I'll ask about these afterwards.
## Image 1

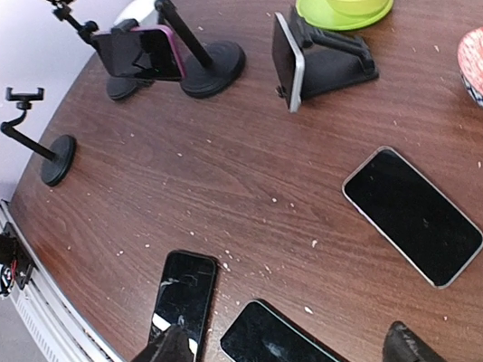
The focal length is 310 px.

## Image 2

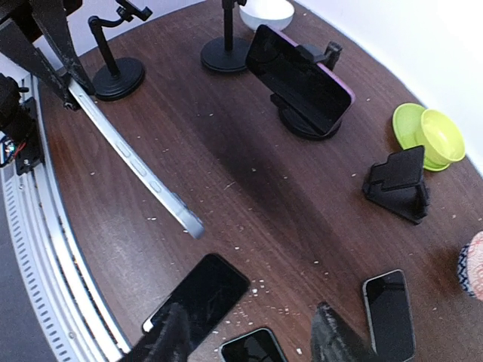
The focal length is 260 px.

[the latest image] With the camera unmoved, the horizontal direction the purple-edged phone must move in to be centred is left.
